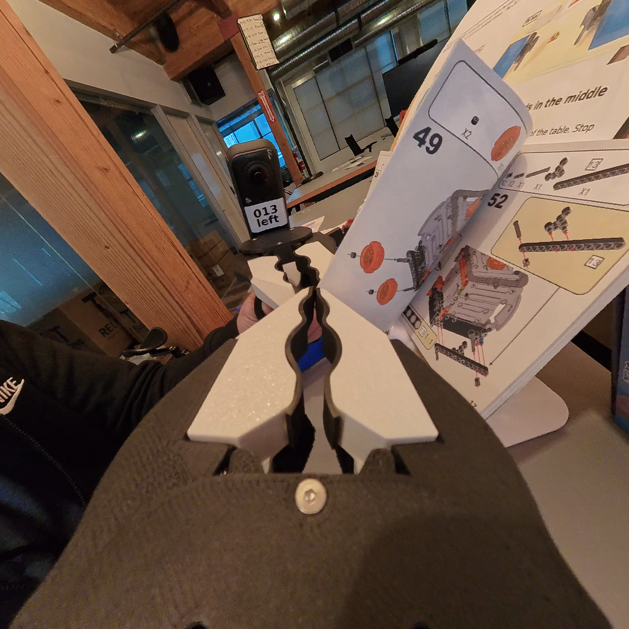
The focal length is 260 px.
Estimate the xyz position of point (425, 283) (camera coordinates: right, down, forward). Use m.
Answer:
(0.080, -0.022, 0.190)

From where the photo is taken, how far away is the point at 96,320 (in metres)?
2.620

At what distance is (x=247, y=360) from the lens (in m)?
0.085

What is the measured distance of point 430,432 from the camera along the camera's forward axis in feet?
0.213

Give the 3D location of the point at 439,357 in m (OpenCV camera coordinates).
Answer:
(0.075, 0.026, 0.159)

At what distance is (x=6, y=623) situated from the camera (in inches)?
9.94

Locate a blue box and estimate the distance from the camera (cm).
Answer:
[621,357], 20.0 cm

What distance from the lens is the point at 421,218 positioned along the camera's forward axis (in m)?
0.132

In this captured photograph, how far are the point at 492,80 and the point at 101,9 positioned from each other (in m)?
5.080

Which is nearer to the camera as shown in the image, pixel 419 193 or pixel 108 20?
pixel 419 193

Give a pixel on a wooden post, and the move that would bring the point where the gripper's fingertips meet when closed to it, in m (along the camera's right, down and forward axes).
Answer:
(102,204), offset (-0.509, -0.249, 0.480)

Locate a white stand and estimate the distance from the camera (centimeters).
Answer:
[531, 418], 26.9 centimeters

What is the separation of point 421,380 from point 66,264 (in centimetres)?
258.6

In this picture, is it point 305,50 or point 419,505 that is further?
point 305,50

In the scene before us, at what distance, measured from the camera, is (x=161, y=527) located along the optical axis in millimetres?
45

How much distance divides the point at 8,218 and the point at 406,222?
2.528 meters

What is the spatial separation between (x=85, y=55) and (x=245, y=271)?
414.6cm

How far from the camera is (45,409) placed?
343 millimetres

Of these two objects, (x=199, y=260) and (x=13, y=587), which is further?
(x=199, y=260)

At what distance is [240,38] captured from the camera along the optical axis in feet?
12.897
